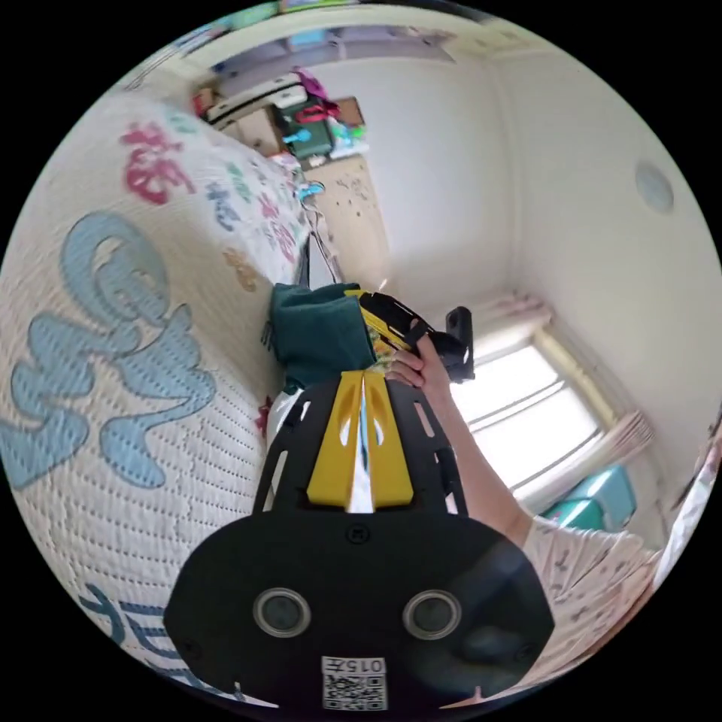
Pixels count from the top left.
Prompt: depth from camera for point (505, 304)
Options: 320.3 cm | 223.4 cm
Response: 320.3 cm

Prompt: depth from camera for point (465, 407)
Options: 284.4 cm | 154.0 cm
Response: 284.4 cm

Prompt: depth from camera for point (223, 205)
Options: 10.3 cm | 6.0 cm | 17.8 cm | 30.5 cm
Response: 30.5 cm

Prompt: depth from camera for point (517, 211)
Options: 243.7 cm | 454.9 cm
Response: 243.7 cm

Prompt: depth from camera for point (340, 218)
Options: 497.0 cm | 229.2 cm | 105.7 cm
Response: 229.2 cm

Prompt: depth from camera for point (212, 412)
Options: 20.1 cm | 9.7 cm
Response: 20.1 cm

